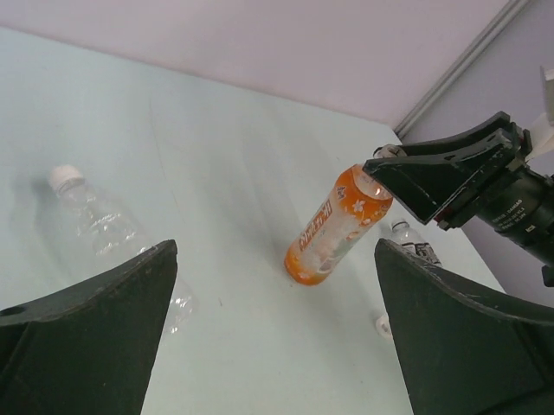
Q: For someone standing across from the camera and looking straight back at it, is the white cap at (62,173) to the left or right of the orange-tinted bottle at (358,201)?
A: right
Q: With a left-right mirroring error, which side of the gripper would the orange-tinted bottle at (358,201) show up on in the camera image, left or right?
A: left
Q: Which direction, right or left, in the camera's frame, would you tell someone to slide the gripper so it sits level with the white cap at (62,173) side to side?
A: left
